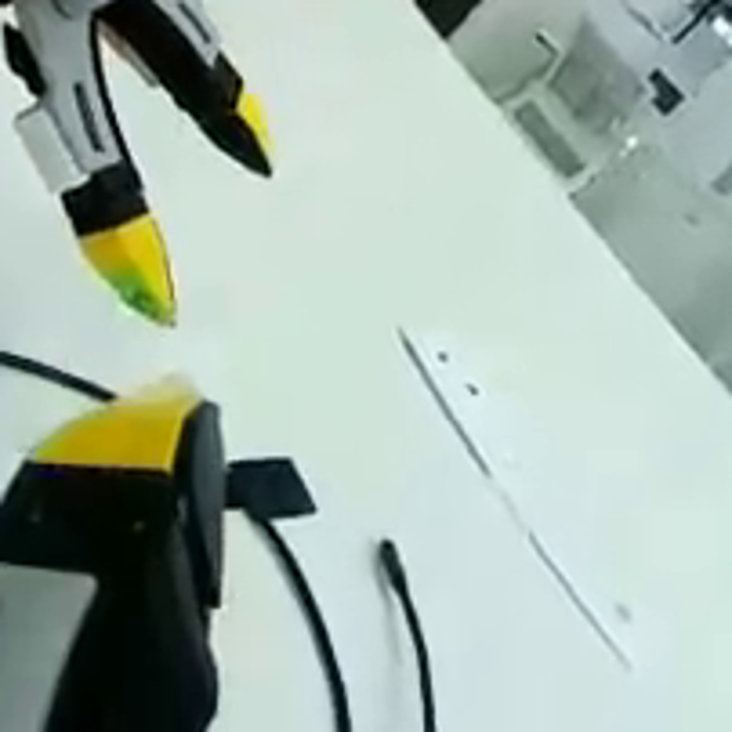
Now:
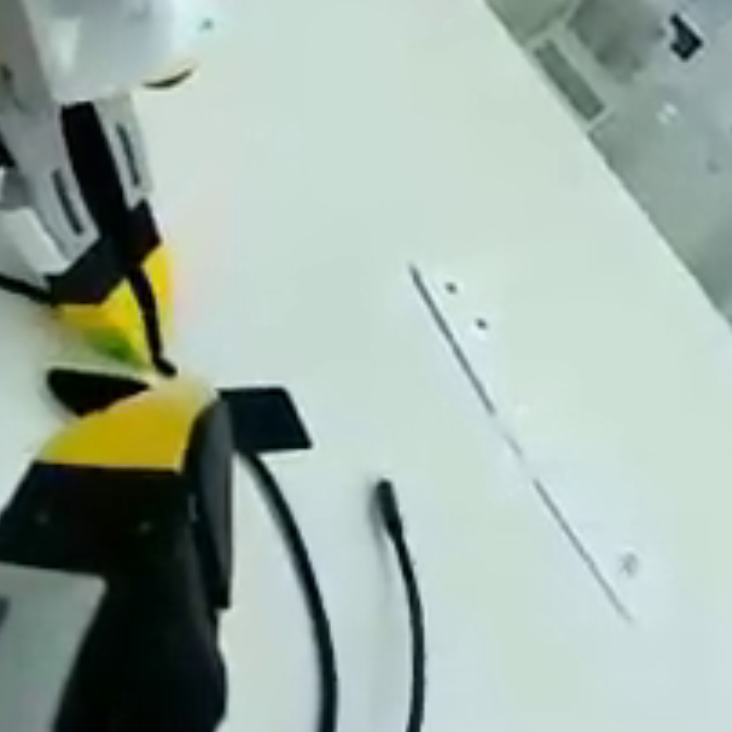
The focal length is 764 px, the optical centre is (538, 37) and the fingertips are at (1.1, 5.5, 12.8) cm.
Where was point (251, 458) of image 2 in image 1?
[262, 522]
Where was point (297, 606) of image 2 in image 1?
[311, 660]
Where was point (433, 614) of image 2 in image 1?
[439, 665]
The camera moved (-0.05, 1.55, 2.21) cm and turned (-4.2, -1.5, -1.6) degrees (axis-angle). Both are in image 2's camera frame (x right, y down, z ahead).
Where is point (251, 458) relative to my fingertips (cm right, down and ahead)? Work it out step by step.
Match in image 1: (262, 522)
Lens distortion: too large to triangulate
Depth ≈ 27.9 cm
Right of the camera ≈ -12.5 cm
Down from the camera ≈ 18.3 cm
From the fingertips = (right, down, depth) - fingertips = (-12.5, 18.3, 27.9) - (1.1, 5.5, 12.8) = (-13.6, 12.8, 15.1) cm
If I closed now, would that point be between the fingertips? no
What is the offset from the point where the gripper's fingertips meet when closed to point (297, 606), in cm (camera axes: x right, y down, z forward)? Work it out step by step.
Match in image 1: (311, 660)
Lens distortion: too large to triangulate
Depth ≈ 23.1 cm
Right of the camera ≈ -9.6 cm
Down from the camera ≈ 22.7 cm
From the fingertips = (right, down, depth) - fingertips = (-9.6, 22.7, 23.1) - (1.1, 5.5, 12.8) = (-10.7, 17.2, 10.3) cm
If I closed now, would that point be between the fingertips? no
